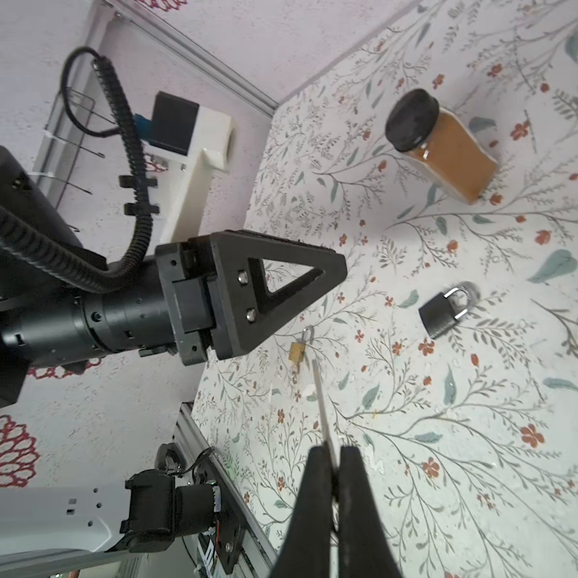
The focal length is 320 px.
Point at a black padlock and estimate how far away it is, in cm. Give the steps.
Position in the image: (440, 318)
Edges: (435, 296), (456, 323)
Span in the image = sqrt((456 - 435)^2 + (323 - 296)^2) = 34 px
Physical span ≈ 3.0 cm
Depth = focal length * physical span / span in the image = 320 * 3.0 / 34 = 28.2 cm
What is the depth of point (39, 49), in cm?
59.0
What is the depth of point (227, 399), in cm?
60.4
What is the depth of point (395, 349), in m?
0.336
